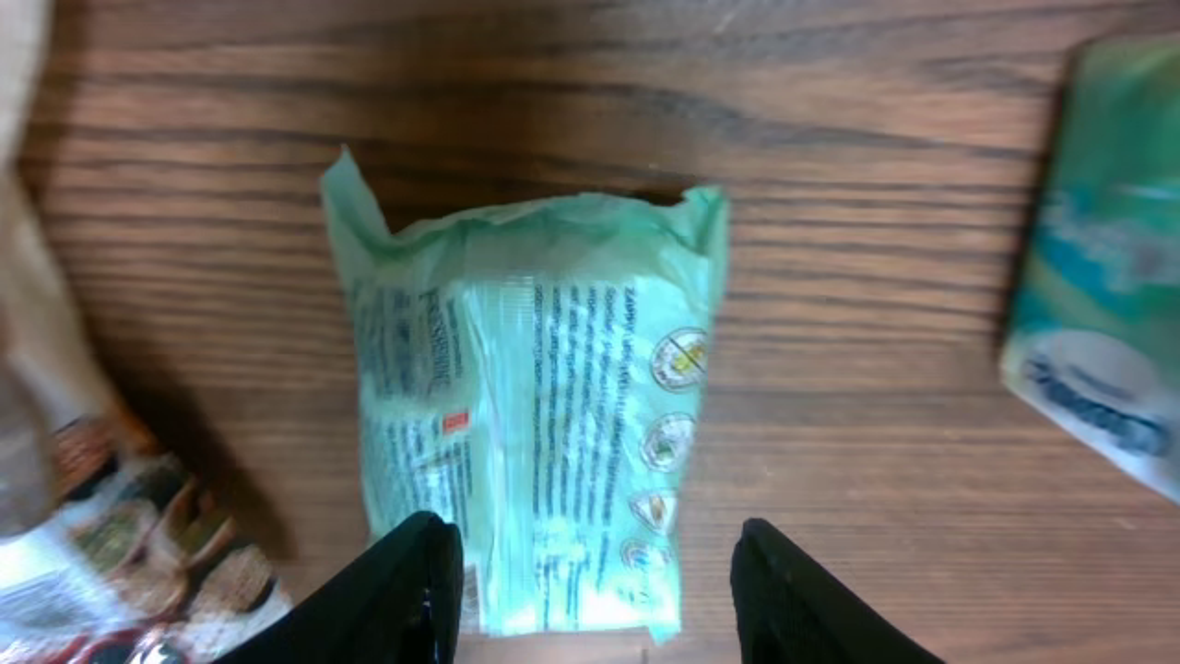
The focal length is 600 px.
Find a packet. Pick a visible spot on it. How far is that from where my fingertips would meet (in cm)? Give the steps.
Where the fingertips would meet: pixel (586, 545), depth ≈ 9.5 cm
Packet: pixel (535, 305), depth ≈ 10.0 cm
Ahead = object depth − fingertip depth = 10.0 − 9.5 = 0.5 cm
Right of the fingertips ≈ -0.9 cm
Down from the fingertips ≈ -3.8 cm
Straight-line distance = √(ahead² + right² + down²) = √(0.5² + (-0.9)² + (-3.8)²) = 3.9 cm
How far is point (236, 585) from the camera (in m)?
0.145
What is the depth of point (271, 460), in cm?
15.0
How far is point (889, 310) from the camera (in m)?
0.136
